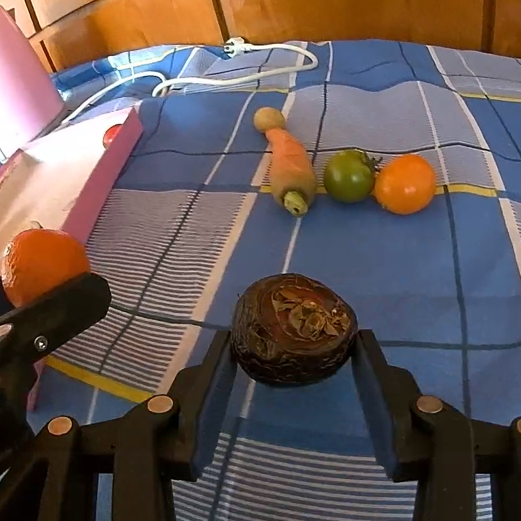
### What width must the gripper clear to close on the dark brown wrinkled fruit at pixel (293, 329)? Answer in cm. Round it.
4 cm

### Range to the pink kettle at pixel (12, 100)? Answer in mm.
331 mm

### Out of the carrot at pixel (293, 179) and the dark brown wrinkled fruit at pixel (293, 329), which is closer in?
The dark brown wrinkled fruit

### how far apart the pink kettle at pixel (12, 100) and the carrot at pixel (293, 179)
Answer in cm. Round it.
44 cm

